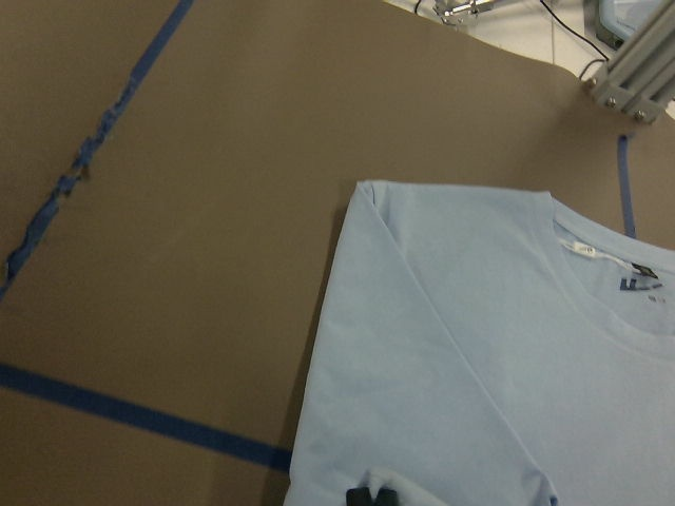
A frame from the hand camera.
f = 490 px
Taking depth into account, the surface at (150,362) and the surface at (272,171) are 15 cm apart.
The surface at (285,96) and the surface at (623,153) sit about 31 cm from each other.
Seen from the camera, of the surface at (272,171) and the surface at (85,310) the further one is the surface at (272,171).
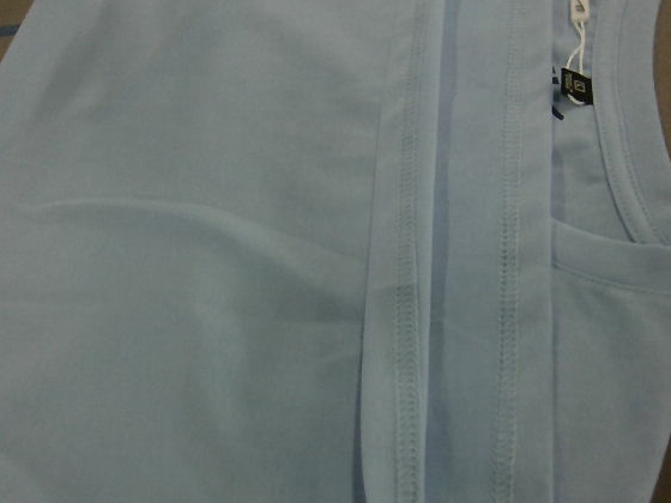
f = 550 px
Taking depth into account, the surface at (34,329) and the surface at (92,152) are 10 cm apart.
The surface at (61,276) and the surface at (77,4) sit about 20 cm from each other.
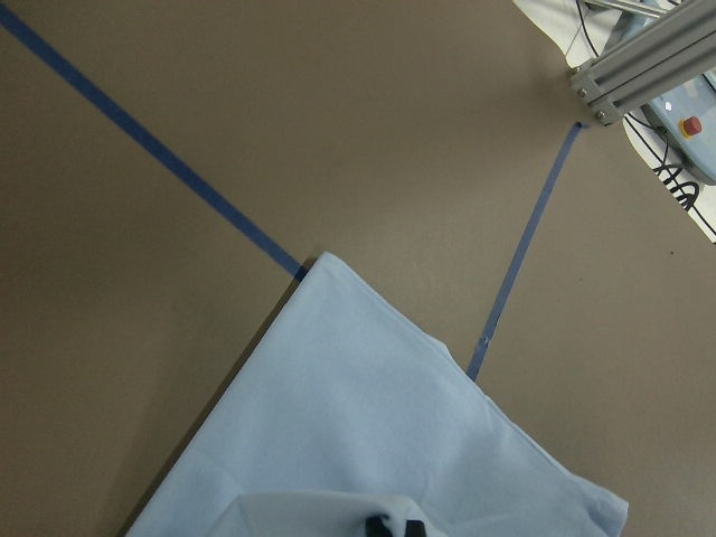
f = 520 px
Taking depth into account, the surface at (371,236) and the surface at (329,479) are 16 cm apart.
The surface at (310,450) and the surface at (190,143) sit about 20 cm from each other.
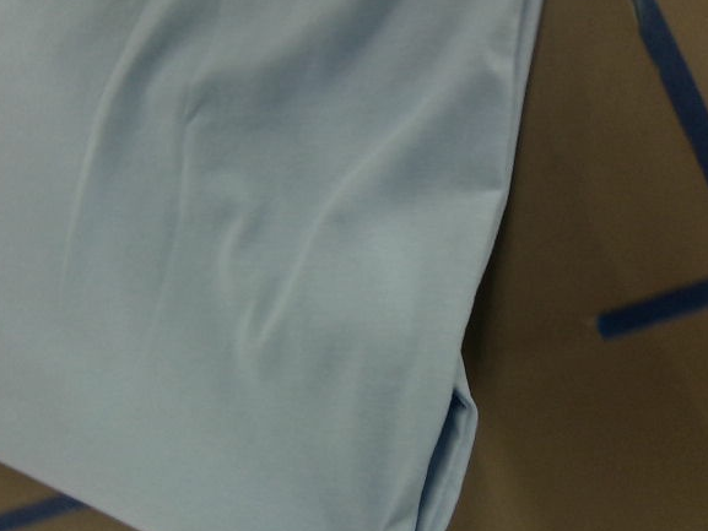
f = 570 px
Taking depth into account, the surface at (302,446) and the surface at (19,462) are 15 cm apart.
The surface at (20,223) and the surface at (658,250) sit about 28 cm from each other.
